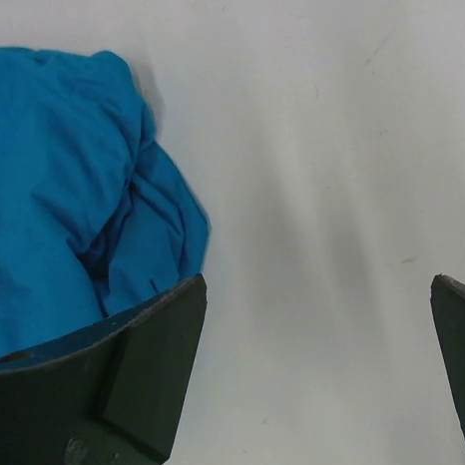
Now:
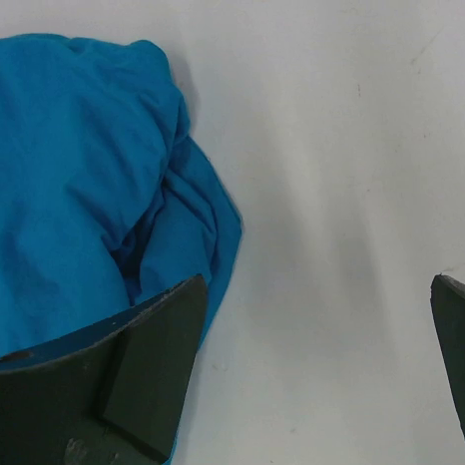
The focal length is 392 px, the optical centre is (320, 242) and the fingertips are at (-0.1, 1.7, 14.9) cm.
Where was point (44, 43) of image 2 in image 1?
[9, 56]
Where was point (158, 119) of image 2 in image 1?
[121, 126]
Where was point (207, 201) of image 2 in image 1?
[173, 203]
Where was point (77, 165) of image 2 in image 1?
[42, 172]
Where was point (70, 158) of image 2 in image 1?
[36, 166]
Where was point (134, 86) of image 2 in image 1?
[96, 96]
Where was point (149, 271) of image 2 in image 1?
[117, 273]
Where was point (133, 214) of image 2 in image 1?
[99, 218]
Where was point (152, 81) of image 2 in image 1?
[114, 90]
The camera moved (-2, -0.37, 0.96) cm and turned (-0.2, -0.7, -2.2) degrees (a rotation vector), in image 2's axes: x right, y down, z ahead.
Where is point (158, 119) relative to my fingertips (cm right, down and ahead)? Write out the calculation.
Same point in image 1: (121, 126)
Lens distortion: small
Corrected for the turn = (121, 126) rotated by (0.2, 0.7, 2.2) degrees = (131, 118)
Disparity in x = 131 − 158 = -27 px
Pixels from centre = 131 − 320 = -189 px
Depth = (focal length × move right − pixels from centre × move ahead) / disparity = (392 × (-2) − (-189) × 0.96) / (-27) = (-784 − (-181.44)) / (-27) = -602.56 / (-27) = 22.3 cm
Right of the camera ≈ -9.4 cm
Down from the camera ≈ -7.1 cm
Offset = (right, down, depth) − fingertips = (-9.4, -7.1, 22.3) − (-0.1, 1.7, 14.9) = (-9.3, -8.8, 7.4) cm
If I closed now, would that point be between the fingertips? no
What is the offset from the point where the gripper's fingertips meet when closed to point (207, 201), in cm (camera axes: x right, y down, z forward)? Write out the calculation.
Same point in image 1: (173, 203)
Lens distortion: small
Corrected for the turn = (173, 203) rotated by (0.2, 0.7, 2.2) degrees = (180, 196)
Disparity in x = 180 − 207 = -27 px
Pixels from centre = 180 − 320 = -140 px
Depth = (focal length × move right − pixels from centre × move ahead) / disparity = (392 × (-2) − (-140) × 0.96) / (-27) = (-784 − (-134.4)) / (-27) = -649.6 / (-27) = 24.1 cm
Right of the camera = (x − centre x) × depth / focal length = (207 − 320) × 24.1 / 392 = -6.9 cm
Down from the camera = (y − centre y) × depth / focal length = (201 − 242) × 24.1 / 392 = -2.5 cm
Offset = (right, down, depth) − fingertips = (-6.9, -2.5, 24.1) − (-0.1, 1.7, 14.9) = (-6.8, -4.2, 9.2) cm
If I closed now, would that point be between the fingertips? no
